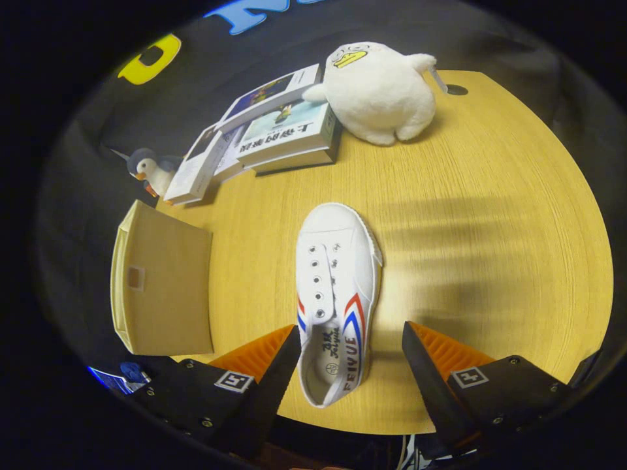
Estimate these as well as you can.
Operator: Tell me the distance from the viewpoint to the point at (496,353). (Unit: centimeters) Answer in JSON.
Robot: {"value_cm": 11.9}
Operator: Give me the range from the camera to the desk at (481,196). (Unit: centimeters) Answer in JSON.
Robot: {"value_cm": 19.1}
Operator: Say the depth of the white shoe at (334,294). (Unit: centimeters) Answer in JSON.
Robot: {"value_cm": 19.5}
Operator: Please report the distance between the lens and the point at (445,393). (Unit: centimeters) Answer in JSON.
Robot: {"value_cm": 4.9}
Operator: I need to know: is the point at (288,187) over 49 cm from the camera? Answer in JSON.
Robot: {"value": false}
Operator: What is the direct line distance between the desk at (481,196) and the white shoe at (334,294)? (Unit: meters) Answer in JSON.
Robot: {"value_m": 0.211}
